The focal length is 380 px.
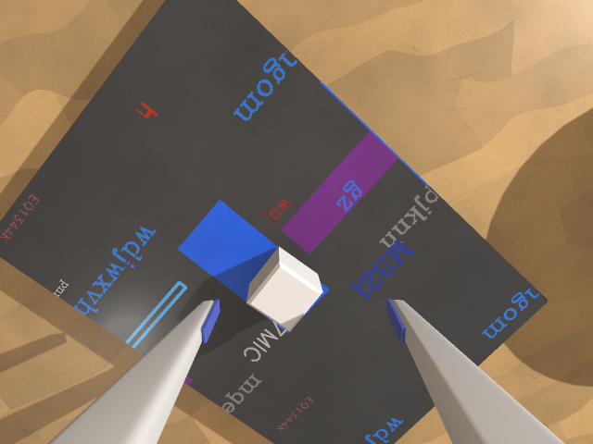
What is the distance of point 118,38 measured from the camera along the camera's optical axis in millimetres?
181

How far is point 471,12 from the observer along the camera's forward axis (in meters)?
0.187

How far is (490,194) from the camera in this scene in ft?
0.690

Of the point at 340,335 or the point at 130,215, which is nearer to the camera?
the point at 130,215

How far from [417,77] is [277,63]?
0.241 feet

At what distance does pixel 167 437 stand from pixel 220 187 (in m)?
0.167

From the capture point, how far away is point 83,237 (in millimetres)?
187

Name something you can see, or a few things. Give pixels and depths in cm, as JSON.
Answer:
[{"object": "cube", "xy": [283, 289], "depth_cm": 17.2}, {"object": "book", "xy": [241, 187], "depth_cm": 18.5}]

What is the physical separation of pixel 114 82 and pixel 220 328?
0.429ft

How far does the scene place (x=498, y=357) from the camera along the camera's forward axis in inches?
9.30

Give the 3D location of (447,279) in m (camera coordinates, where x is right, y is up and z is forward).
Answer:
(0.081, -0.031, 0.203)

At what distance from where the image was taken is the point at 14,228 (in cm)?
18.4

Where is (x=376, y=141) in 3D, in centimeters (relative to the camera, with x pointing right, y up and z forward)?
(3.9, 3.9, 18.3)

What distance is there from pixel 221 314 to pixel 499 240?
16.2 cm

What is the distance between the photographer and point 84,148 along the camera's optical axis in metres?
0.176

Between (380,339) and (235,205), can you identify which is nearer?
(235,205)

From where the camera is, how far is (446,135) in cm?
20.1
